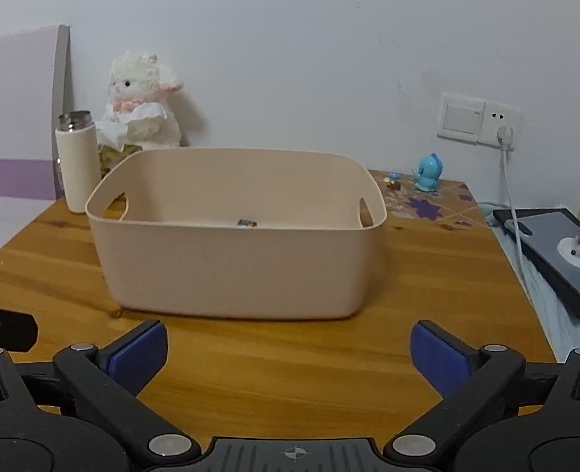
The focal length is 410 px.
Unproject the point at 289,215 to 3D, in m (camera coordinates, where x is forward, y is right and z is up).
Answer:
(0.567, 0.000, 0.028)

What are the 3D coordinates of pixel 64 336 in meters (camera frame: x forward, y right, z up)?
(0.378, -0.237, -0.106)

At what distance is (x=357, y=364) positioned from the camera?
15.01 inches

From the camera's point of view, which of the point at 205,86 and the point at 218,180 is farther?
the point at 205,86

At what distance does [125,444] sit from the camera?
0.059m

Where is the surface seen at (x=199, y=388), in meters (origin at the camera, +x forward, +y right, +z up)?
(0.344, -0.081, -0.136)

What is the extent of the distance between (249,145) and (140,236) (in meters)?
0.513

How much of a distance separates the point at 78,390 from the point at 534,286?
706 millimetres

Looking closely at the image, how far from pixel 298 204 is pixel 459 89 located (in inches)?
16.79

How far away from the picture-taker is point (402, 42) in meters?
0.688

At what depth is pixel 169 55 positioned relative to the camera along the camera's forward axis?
0.748 meters

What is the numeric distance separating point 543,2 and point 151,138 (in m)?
0.804

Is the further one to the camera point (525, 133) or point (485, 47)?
point (525, 133)

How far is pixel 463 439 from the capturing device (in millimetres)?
62

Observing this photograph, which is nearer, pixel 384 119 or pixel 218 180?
pixel 218 180

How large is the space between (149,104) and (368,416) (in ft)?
2.061

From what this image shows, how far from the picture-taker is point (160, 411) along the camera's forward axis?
12.54 inches

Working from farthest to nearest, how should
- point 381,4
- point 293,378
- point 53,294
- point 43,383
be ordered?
point 381,4
point 53,294
point 293,378
point 43,383

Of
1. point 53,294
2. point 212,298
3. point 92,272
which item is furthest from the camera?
point 92,272

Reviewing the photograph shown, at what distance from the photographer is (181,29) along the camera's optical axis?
71.9cm

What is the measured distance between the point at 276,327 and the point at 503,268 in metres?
0.343

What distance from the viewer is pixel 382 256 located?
54.6 cm

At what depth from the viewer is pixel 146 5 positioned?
69.6cm
